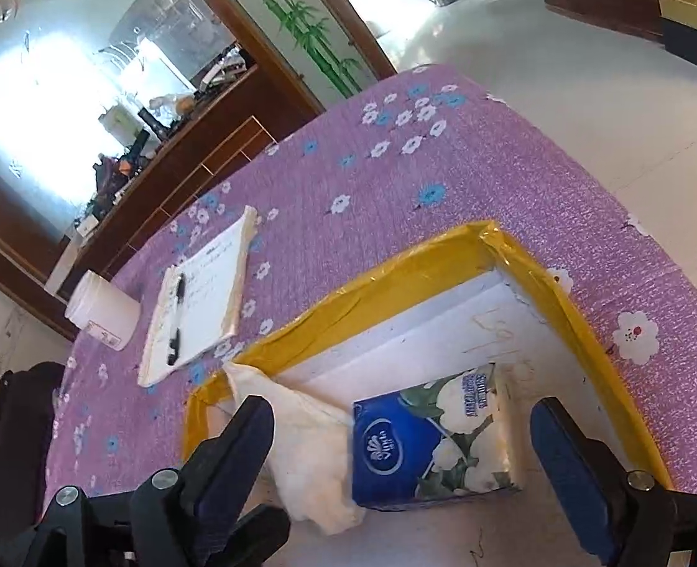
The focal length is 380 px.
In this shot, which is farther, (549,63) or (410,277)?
(549,63)

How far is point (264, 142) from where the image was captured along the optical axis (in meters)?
1.052

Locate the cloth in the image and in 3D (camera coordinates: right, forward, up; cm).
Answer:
[308, 458], at (-2.1, 17.1, -8.4)

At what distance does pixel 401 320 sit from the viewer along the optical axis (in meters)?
0.211

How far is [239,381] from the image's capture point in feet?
0.737

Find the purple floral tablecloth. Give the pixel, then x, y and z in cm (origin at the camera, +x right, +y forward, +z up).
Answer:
(407,178), at (4.8, 30.7, 8.7)

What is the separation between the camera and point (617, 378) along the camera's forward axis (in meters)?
0.098

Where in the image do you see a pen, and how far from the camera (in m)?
(176,324), 0.412 m

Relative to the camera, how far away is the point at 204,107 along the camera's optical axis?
0.960 m

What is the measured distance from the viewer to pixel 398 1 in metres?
3.303

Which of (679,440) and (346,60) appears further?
(346,60)

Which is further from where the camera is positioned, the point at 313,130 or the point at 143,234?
the point at 143,234

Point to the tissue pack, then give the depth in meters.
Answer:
(432, 445), 0.140 meters

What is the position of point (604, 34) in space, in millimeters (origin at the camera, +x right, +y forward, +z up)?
(1396, 1477, 1473)

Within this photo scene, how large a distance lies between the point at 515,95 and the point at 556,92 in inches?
8.60

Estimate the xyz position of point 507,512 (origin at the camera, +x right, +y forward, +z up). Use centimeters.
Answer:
(6.3, 12.7, -9.5)

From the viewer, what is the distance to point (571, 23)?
1.728 m

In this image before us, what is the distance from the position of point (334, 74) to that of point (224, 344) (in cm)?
104.4

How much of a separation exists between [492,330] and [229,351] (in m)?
0.224

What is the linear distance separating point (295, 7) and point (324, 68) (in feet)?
0.759

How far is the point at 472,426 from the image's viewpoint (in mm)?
134

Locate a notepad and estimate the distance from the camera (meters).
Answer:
(202, 296), 0.405 meters
